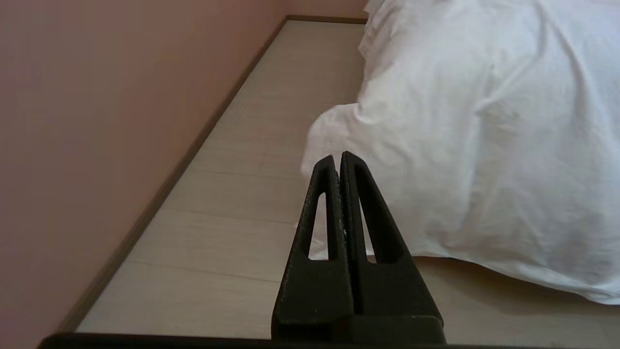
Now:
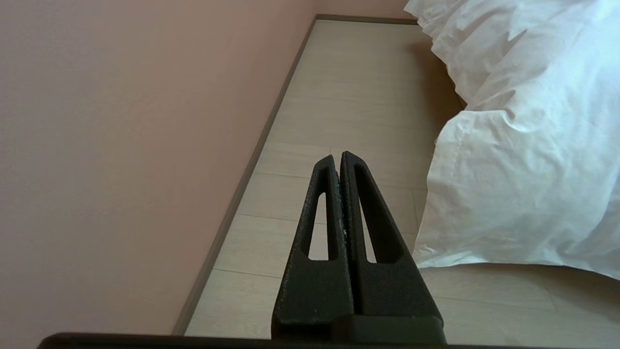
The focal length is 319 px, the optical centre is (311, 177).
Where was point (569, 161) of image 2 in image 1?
[417, 152]
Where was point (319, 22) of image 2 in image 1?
[290, 22]
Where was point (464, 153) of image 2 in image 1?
[326, 146]
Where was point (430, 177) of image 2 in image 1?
[303, 169]
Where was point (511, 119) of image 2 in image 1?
[360, 111]
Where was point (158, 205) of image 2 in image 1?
[35, 196]
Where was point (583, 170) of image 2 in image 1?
[432, 161]
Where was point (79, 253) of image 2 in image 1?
out of view
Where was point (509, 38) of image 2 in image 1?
[391, 35]
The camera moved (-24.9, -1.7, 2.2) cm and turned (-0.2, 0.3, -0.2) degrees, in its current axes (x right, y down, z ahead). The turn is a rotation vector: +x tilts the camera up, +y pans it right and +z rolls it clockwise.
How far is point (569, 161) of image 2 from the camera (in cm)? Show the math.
Same point in image 1: (417, 152)
Lens distortion: small
With the camera's turn undone = (417, 152) rotated by (0.2, -0.3, 0.2) degrees = (415, 151)
Disparity in x = 415 - 569 = -154 px
Pixels from centre = 415 - 311 = 104 px
Depth = (focal length · move right - pixels from centre · move ahead) / disparity = (319 · (-24.9) - 104 · 2.2) / (-154) = (-7943.1 - 228.8) / (-154) = -8171.9 / (-154) = 53.1 cm
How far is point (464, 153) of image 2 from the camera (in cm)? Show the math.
Same point in image 1: (326, 146)
Lens distortion: small
With the camera's turn undone = (326, 146) rotated by (0.2, -0.3, 0.2) degrees = (324, 145)
Disparity in x = 324 - 464 = -140 px
Pixels from centre = 324 - 311 = 13 px
Depth = (focal length · move right - pixels from centre · move ahead) / disparity = (319 · (-24.9) - 13 · 2.2) / (-140) = (-7943.1 - 28.6) / (-140) = -7971.7 / (-140) = 56.9 cm
